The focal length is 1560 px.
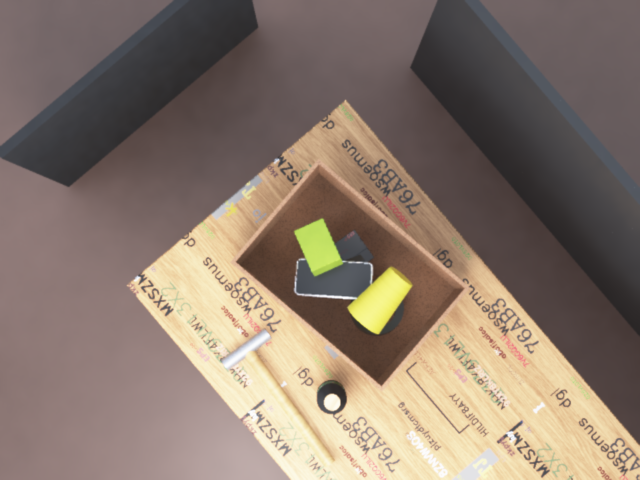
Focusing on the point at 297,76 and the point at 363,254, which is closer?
the point at 363,254

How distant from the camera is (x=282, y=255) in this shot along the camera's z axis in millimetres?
3192

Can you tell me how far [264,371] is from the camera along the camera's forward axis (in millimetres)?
3161

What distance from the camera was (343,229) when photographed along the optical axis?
3.19 m

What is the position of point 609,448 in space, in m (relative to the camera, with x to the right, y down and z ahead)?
(0.590, 0.425, 3.182)

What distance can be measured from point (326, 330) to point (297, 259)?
157mm

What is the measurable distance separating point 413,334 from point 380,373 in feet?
0.34

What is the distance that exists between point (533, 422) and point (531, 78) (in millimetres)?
793

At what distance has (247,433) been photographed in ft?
12.46

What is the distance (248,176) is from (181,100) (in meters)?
0.25

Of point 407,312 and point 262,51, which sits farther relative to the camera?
point 262,51

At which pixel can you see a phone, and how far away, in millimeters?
(334,280), 3044 millimeters

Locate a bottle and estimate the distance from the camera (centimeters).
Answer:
(331, 397), 295.5 centimeters

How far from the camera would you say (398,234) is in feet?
9.97

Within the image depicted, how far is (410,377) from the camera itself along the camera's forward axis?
10.455 feet

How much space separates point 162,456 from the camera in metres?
3.80

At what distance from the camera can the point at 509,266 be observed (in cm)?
381.3

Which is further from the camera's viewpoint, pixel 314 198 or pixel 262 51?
pixel 262 51

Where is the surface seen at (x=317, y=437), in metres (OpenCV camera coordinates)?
(-0.005, 0.400, 3.163)
